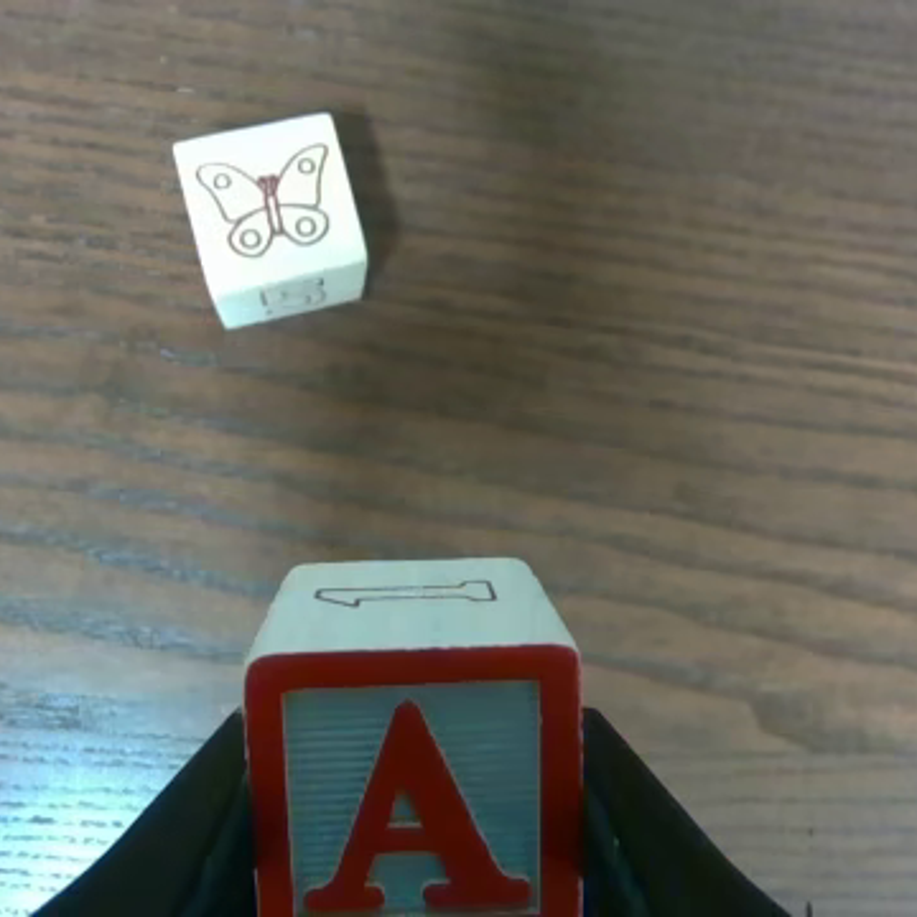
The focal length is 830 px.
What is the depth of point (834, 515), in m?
0.193
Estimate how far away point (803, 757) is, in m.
0.188
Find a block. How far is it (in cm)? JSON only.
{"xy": [413, 661], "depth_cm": 7.3}
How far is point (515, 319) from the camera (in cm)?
18.8
